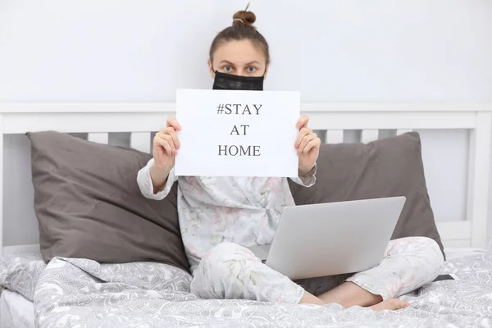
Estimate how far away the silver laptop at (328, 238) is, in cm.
275.1
